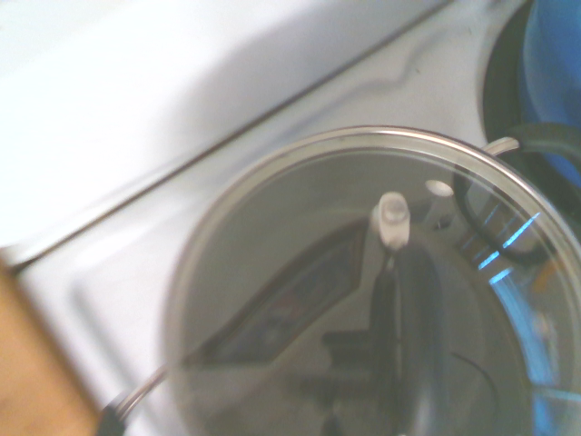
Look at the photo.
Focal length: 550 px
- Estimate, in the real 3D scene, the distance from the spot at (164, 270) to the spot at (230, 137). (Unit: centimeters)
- Just about 8.7 cm.
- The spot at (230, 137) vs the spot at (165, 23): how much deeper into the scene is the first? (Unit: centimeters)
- Just about 6.9 cm.
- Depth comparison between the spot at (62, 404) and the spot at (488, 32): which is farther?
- The spot at (488, 32), by depth.
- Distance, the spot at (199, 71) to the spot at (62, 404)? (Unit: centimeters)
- Looks like 19.2 cm.
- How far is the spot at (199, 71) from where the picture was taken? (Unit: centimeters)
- About 27.6 cm from the camera.
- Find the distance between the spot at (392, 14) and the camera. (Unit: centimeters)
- It's 32.9 cm away.
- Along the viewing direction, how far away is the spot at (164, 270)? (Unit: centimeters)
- That's 32.6 cm.
